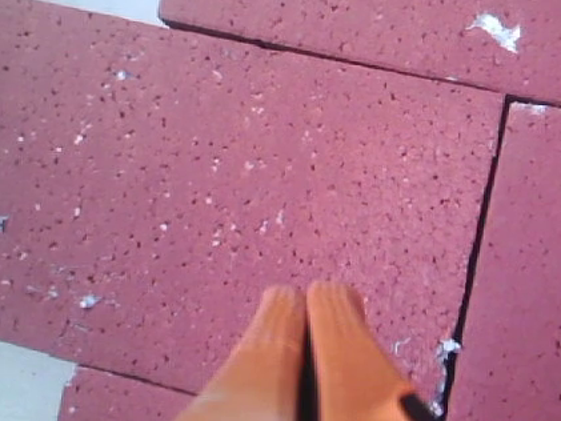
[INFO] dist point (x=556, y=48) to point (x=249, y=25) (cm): 10.3
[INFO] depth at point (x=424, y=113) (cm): 21.6
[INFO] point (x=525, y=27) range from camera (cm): 21.2
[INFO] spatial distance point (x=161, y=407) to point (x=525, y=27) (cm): 17.4
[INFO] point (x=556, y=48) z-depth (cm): 21.0
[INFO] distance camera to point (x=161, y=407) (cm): 22.6
